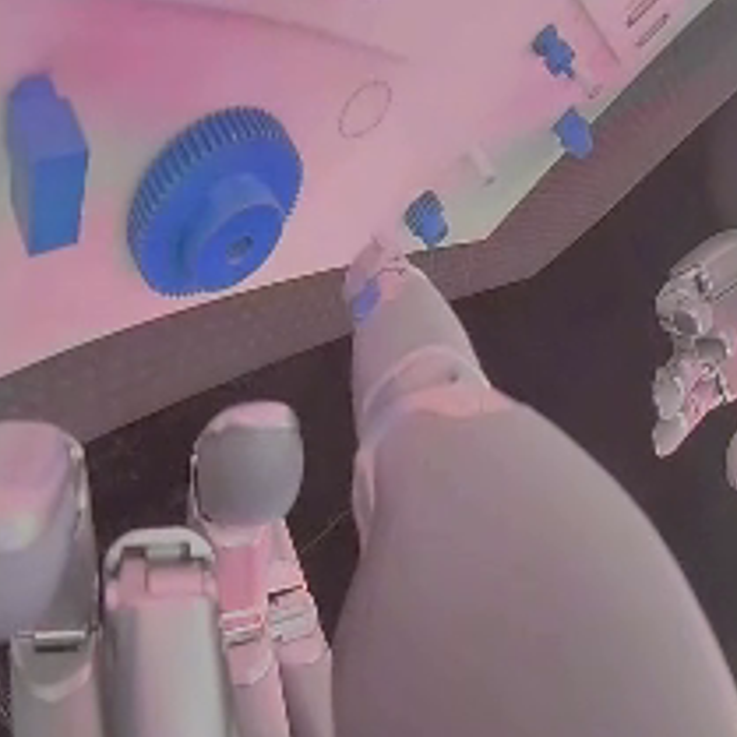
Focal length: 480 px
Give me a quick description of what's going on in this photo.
Pale robotic fingers are in the foreground, near the edge of a light, pinkish surface. Several blue parts are on that surface, including a large toothed wheel and a blocky piece. Another robotic hand is partly visible at the right, against a dark background.
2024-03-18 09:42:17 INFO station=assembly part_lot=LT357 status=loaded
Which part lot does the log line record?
The log line records part lot LT357.
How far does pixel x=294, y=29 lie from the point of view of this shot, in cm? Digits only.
12.9
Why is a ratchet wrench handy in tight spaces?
It lets you keep turning a fastener by swinging the handle back and forth without taking the tool off.
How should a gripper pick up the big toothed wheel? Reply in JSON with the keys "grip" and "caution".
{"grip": "Hold it by the raised hub in the middle or across opposite sides of the rim", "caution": "Use gentle, even pressure so the teeth are not damaged"}
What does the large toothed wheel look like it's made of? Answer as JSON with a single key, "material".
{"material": "probably plastic"}
